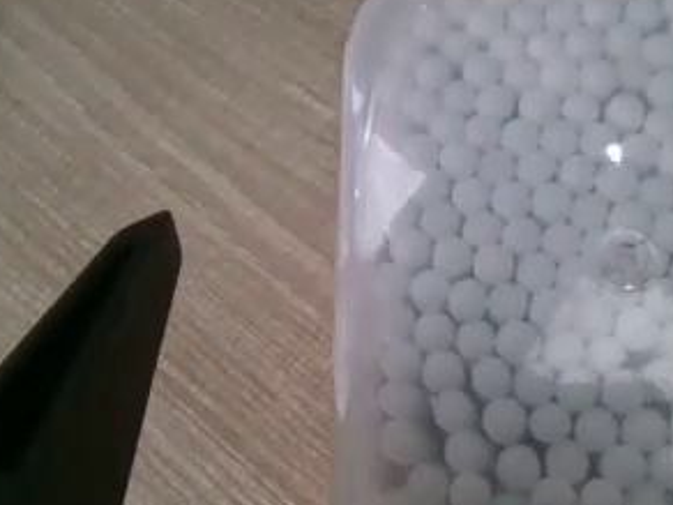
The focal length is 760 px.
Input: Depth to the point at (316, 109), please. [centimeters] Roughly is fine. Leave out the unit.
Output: 19
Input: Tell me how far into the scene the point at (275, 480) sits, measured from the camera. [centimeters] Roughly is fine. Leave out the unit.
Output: 17
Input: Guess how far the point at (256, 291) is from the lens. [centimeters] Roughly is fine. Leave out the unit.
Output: 18
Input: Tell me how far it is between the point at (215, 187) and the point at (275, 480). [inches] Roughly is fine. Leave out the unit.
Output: 3
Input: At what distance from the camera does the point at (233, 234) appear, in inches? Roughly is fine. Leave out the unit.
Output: 7
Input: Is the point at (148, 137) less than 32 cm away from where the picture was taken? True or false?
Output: true
